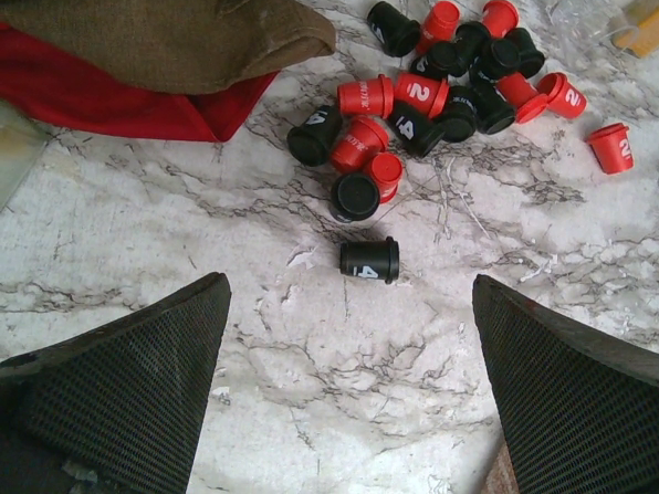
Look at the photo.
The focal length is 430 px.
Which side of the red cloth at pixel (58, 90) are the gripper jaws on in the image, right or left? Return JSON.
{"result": "right"}

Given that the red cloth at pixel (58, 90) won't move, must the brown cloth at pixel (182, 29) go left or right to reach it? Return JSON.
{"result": "left"}

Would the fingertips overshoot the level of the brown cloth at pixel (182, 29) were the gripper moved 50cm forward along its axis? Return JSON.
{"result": true}

